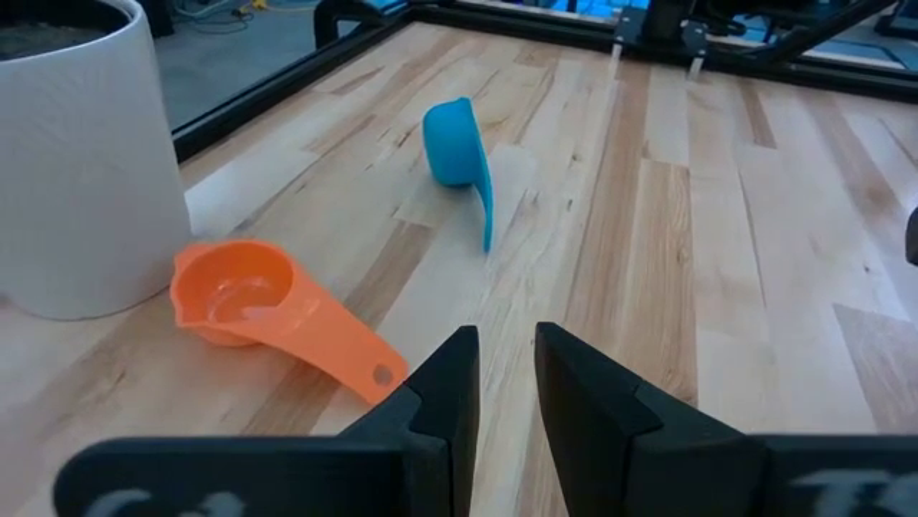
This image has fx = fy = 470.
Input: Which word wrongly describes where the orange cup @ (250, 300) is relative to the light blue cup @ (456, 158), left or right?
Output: right
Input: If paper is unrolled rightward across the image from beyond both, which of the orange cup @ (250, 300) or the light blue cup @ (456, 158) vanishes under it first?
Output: the orange cup
